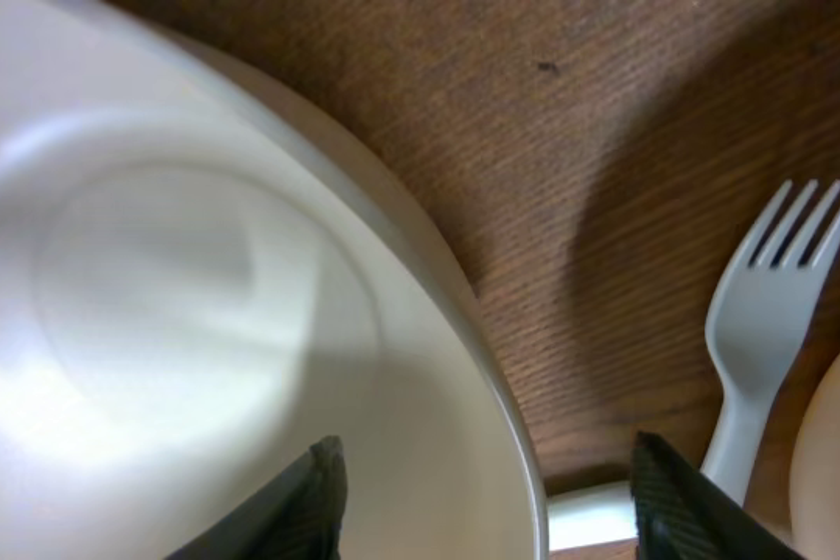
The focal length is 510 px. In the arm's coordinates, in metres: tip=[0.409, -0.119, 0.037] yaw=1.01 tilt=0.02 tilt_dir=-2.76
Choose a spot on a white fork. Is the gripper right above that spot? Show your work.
White fork: at (763, 305)
Spot straight below the gripper: (480, 339)
Offset right in the image ≈ 0.072 m
Offset up in the image ≈ 0.012 m
Image right, in the arm's axes = (cos(yaw), sin(yaw)) = (cos(1.01), sin(1.01)) = (0.532, 0.847)
Image up, in the arm's axes = (-sin(yaw), cos(yaw)) = (-0.847, 0.532)
Move = offset right × image right + offset up × image up = 0.072 × (0.532, 0.847) + 0.012 × (-0.847, 0.532) = (0.028, 0.067) m
Target = tip + move = (0.409, -0.119) + (0.028, 0.067) = (0.437, -0.052) m
Length of the move = √(0.028² + 0.067²) = 0.073 m
Lined up (within 0.02 m)? 0.073 ≥ 0.02, so no
